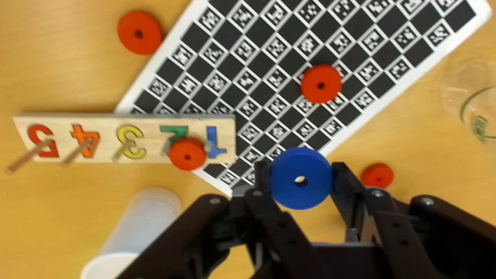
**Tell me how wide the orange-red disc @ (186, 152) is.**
35 millimetres or so.

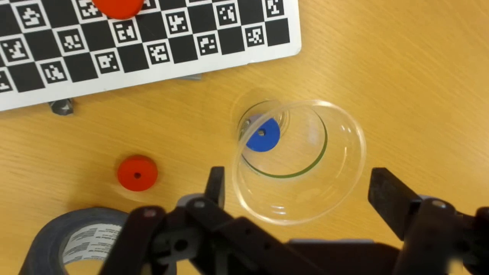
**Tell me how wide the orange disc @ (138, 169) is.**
37 millimetres or so.

